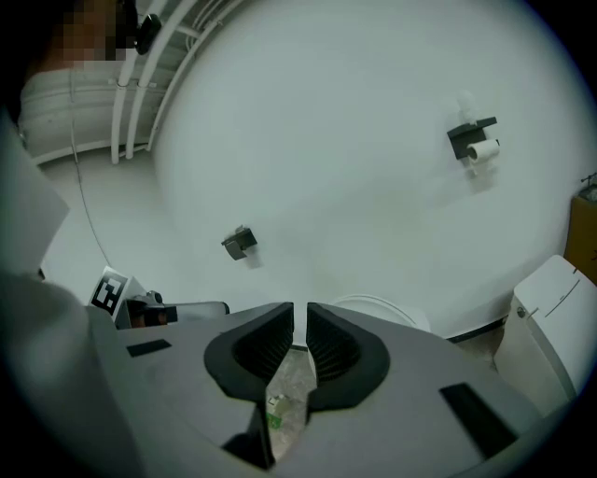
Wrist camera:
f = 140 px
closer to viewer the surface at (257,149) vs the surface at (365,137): the surface at (365,137)
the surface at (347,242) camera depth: 57 cm
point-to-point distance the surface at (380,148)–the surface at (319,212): 33 cm
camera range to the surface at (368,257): 55 cm
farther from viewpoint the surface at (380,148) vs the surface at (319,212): the surface at (319,212)
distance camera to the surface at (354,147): 43 cm
